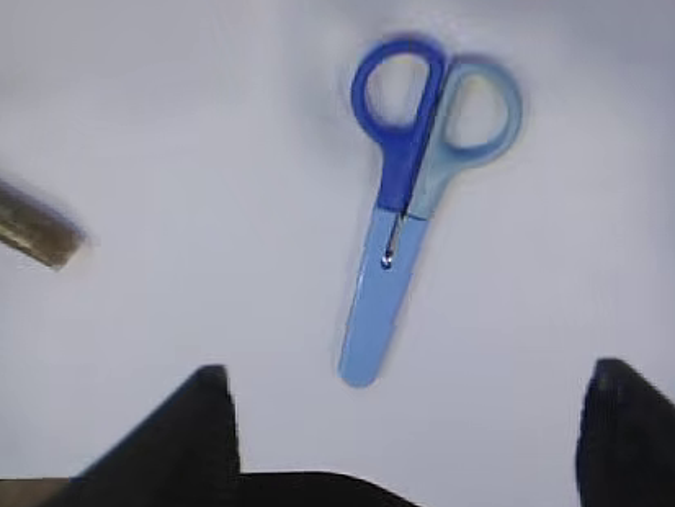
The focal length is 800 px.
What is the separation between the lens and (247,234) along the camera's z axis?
28.0cm

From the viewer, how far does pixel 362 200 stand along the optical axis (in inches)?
10.41

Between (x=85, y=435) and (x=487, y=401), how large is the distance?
0.159 m

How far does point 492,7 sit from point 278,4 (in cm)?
6.7

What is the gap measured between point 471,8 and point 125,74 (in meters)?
0.116

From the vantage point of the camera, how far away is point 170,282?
294 mm

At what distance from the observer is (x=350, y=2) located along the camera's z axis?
24.4cm

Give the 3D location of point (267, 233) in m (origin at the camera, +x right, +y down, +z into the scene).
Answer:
(-0.024, -0.007, 0.278)

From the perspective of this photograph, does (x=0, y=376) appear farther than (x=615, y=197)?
Yes

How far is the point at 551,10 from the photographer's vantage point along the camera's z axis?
0.752ft

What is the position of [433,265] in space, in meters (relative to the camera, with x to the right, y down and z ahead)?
(0.032, 0.004, 0.266)

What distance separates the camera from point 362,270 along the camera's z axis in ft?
0.883

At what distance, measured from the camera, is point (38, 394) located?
327mm

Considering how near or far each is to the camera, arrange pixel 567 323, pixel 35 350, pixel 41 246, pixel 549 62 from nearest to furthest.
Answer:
pixel 549 62
pixel 567 323
pixel 41 246
pixel 35 350

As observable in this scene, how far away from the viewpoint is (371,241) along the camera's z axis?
263 millimetres

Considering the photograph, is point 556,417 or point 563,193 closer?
point 563,193

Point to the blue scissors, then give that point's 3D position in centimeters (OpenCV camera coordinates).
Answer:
[412, 195], at (2.4, -1.8, 25.3)
